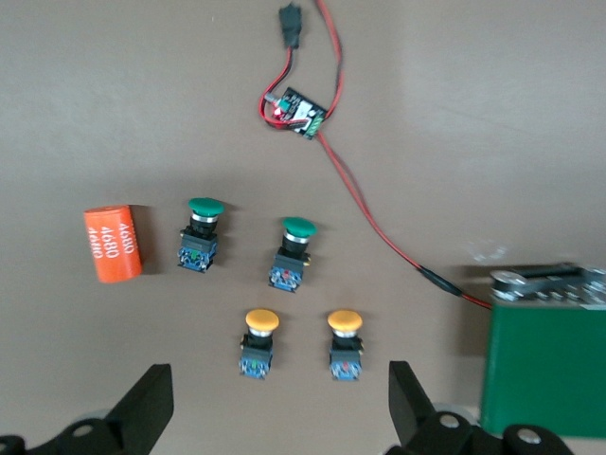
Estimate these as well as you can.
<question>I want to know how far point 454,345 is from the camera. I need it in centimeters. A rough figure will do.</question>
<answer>44 cm</answer>
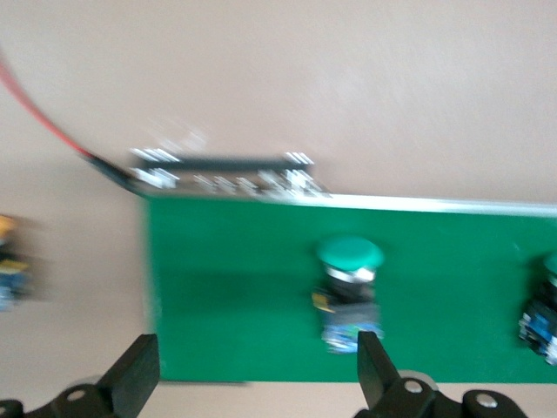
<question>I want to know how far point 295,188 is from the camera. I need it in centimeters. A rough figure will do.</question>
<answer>26 cm</answer>
